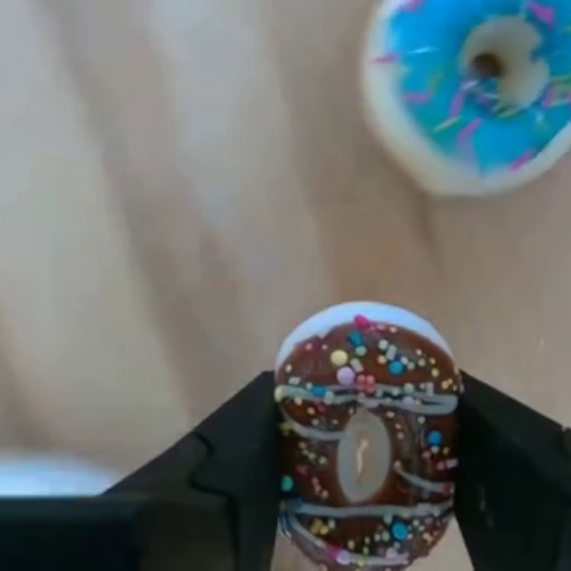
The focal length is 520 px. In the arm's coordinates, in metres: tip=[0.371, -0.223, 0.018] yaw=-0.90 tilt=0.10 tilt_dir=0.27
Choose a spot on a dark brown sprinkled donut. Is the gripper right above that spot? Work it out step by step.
Dark brown sprinkled donut: pixel (362, 429)
Where the gripper would land: (354, 379)
Gap right in the picture ≈ -0.003 m
Gap up in the picture ≈ 0.003 m
Picture right, in the arm's axes = (cos(yaw), sin(yaw)) = (cos(-0.90), sin(-0.90)) = (0.622, -0.783)
Picture up, in the arm's axes = (-sin(yaw), cos(yaw)) = (0.783, 0.622)
Move = gap right × picture right + gap up × picture up = -0.003 × (0.622, -0.783) + 0.003 × (0.783, 0.622) = (0.000, 0.004) m
Goal = tip + move = (0.371, -0.223) + (0.000, 0.004) = (0.371, -0.219) m
Distance to move = √(0.000² + 0.004²) = 0.004 m
Lined up (within 0.02 m)? 0.004 < 0.02, so yes
